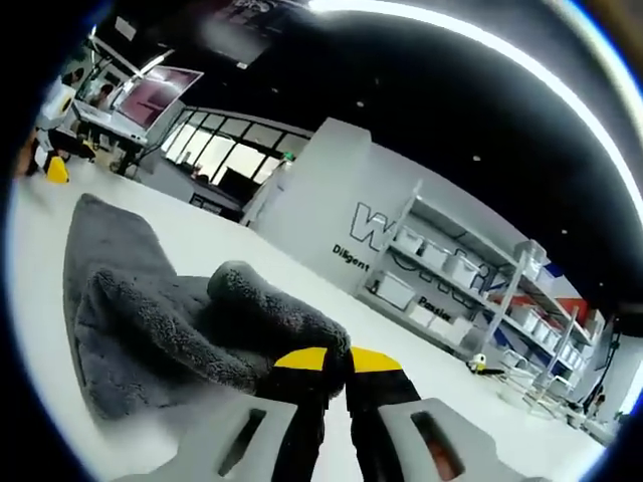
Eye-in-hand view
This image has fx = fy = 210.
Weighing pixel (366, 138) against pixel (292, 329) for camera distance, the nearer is pixel (292, 329).
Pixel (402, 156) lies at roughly 2.5 m from the camera.
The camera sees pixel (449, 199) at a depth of 2.3 m.
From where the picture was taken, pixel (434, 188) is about 2.4 m away.
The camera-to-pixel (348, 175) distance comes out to 2.7 m.
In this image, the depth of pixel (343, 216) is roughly 2.6 m.
